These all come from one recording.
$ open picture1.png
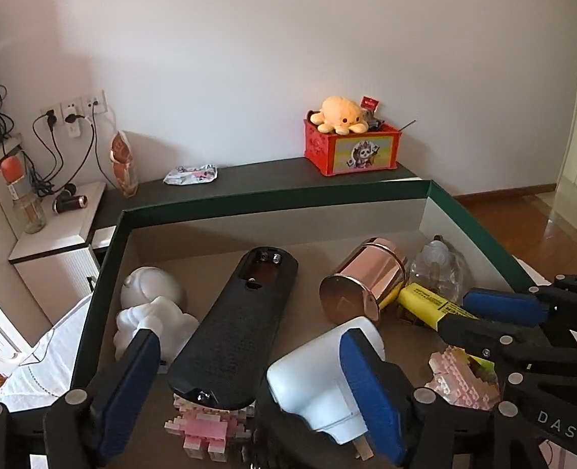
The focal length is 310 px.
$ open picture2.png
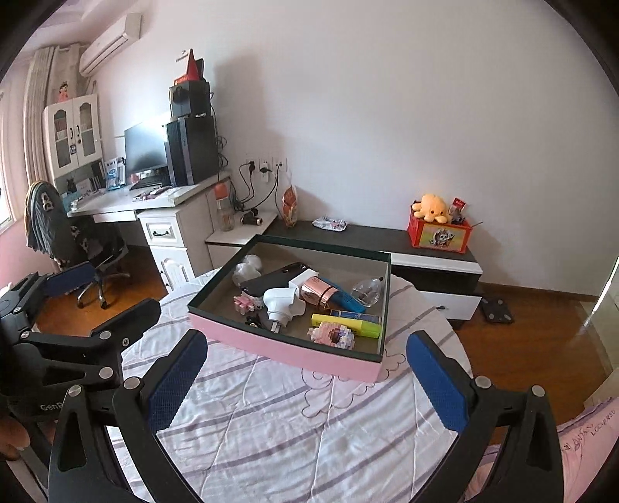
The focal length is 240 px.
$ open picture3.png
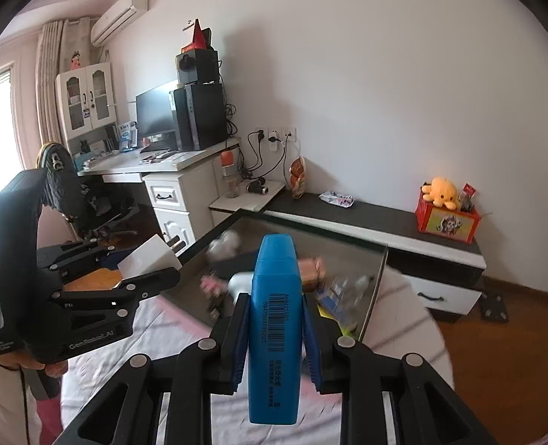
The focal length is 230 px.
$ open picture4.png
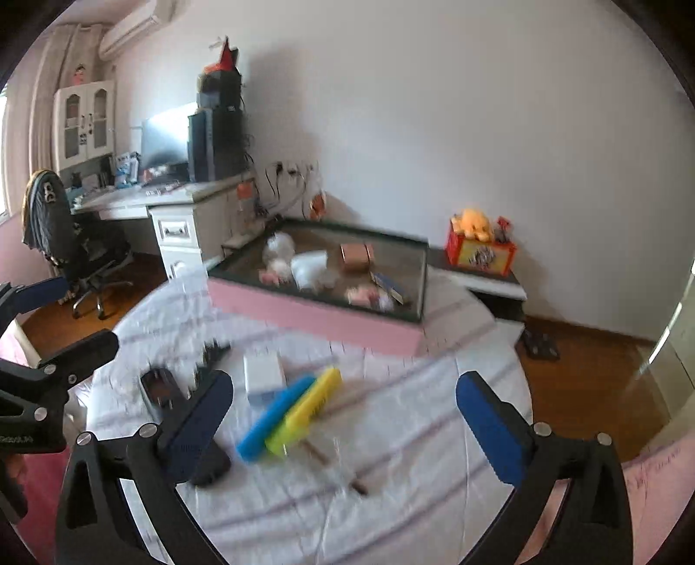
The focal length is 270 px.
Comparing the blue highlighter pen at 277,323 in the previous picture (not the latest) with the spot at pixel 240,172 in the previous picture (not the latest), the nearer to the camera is the blue highlighter pen at 277,323 in the previous picture (not the latest).
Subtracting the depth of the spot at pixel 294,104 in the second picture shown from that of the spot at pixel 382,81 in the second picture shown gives -16.6 cm.
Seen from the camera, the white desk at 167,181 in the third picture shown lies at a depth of 103.9 cm.
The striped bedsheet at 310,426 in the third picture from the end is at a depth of 22.8 cm.
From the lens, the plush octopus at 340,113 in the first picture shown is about 101.4 cm away.
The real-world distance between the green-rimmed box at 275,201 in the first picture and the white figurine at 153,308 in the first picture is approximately 13.4 cm.
